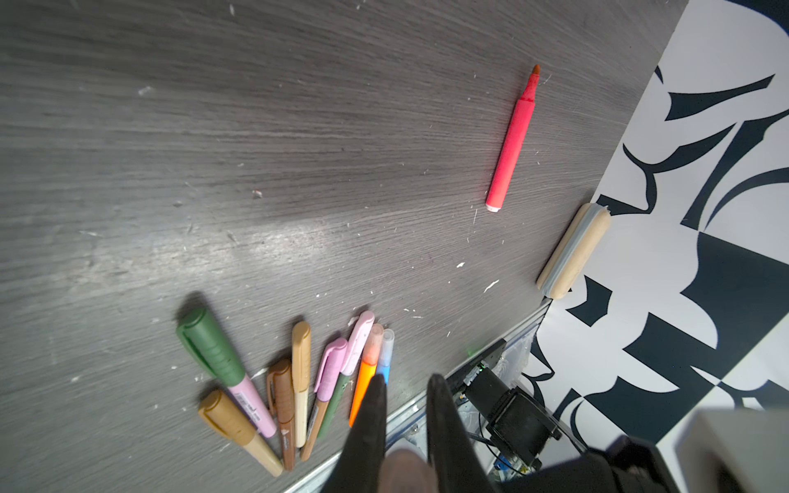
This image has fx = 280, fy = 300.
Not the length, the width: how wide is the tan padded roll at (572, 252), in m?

0.057 meters

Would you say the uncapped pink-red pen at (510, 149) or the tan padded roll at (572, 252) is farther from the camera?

the tan padded roll

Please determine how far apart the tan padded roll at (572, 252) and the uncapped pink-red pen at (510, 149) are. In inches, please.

12.8 inches

